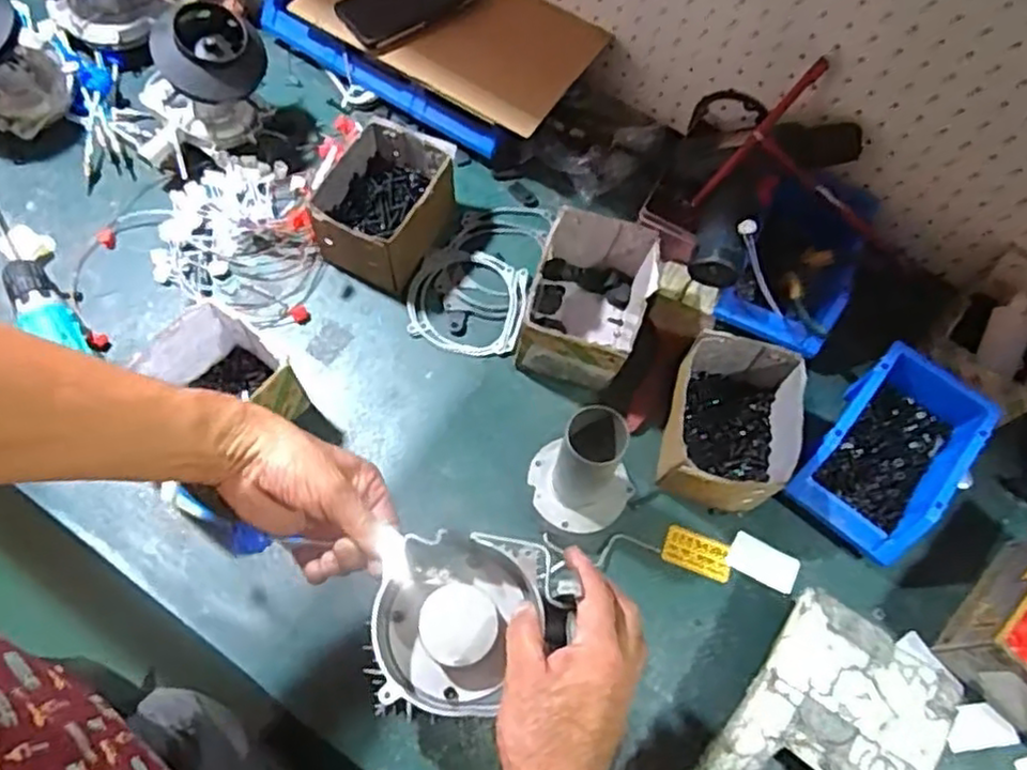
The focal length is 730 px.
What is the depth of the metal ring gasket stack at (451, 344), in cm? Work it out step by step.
Opposite edges: (405, 303), (526, 303)
True size ~ 13.0 cm
Size in pixels = 526 - 405 = 121 px
Depth = focal length * true size / size in pixels = 730 * 13.0 / 121 = 78.4 cm
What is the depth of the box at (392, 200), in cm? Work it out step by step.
Opposite edges: (431, 143), (342, 271)
True size ~ 16.5 cm
Size in pixels = sqrt((431 - 342)**2 + (271 - 143)**2) = 156 px
Depth = focal length * true size / size in pixels = 730 * 16.5 / 156 = 77.2 cm
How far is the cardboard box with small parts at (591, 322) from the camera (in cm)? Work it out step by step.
Opposite edges: (615, 217), (563, 381)
True size ~ 17.5 cm
Size in pixels = sqrt((615 - 563)**2 + (381 - 217)**2) = 172 px
Depth = focal length * true size / size in pixels = 730 * 17.5 / 172 = 74.3 cm
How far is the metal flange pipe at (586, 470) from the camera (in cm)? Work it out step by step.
Opposite edges: (586, 405), (586, 534)
True size ~ 11.5 cm
Size in pixels = 534 - 405 = 129 px
Depth = focal length * true size / size in pixels = 730 * 11.5 / 129 = 65.1 cm
